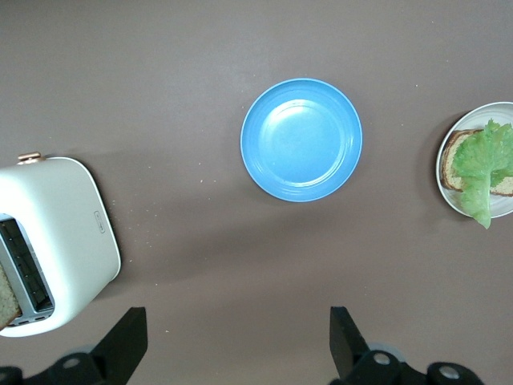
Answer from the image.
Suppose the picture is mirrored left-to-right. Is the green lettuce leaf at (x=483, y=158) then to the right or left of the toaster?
Left.
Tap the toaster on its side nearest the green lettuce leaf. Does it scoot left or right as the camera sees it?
Left.
